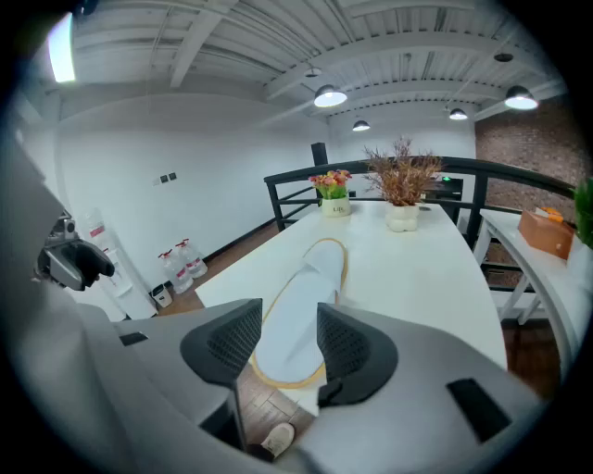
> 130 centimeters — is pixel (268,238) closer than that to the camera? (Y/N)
N
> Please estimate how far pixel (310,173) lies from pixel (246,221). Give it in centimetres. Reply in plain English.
The distance from pixel (310,173) to pixel (246,221) is 203 centimeters.
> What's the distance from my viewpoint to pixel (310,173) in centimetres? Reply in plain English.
Pixel (310,173) is at a depth of 99 centimeters.
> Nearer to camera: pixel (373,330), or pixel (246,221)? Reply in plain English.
The nearer to the camera, of pixel (373,330) and pixel (246,221), is pixel (373,330).
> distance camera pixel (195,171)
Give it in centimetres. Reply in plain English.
Pixel (195,171) sits 180 centimeters from the camera.
